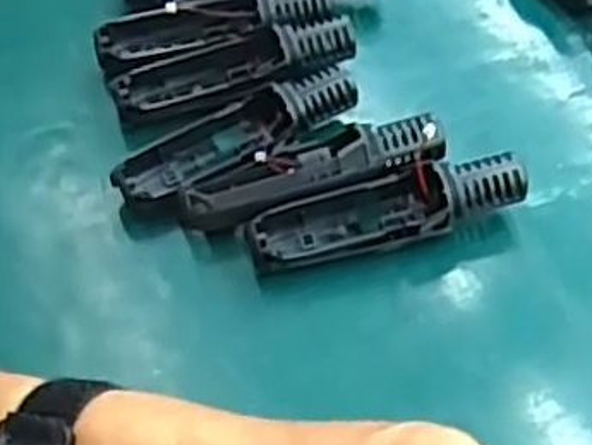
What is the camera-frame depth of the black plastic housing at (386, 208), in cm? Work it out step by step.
Opposite edges: (251, 256), (524, 169)
Actual size across the line of sight: about 12.6 cm
Size in the image = sqrt((524 - 251)^2 + (256 - 169)^2) = 287 px
Focal length: about 1010 px
Distance = focal length * actual size / size in the image = 1010 * 12.6 / 287 = 44.3 cm
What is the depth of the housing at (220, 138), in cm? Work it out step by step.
Opposite edges: (119, 194), (351, 77)
Actual size across the line of sight: about 12.2 cm
Size in the image = sqrt((351 - 119)^2 + (194 - 77)^2) = 260 px
Distance = focal length * actual size / size in the image = 1010 * 12.2 / 260 = 47.4 cm
